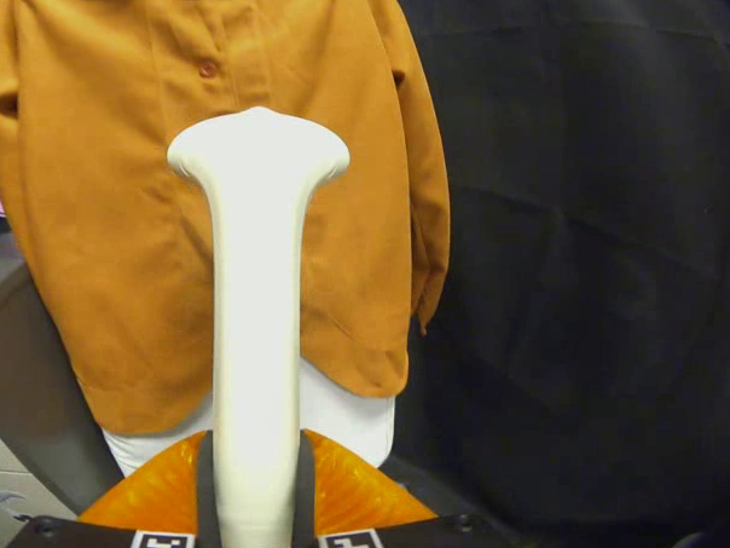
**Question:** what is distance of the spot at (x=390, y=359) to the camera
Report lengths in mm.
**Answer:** 445 mm.

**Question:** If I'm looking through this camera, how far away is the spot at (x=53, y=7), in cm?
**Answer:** About 19.9 cm.

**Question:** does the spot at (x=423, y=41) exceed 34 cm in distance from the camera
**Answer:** yes

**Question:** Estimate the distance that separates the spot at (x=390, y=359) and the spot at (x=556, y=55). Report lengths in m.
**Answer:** approx 0.653 m

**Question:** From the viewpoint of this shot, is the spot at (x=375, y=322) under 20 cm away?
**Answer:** no

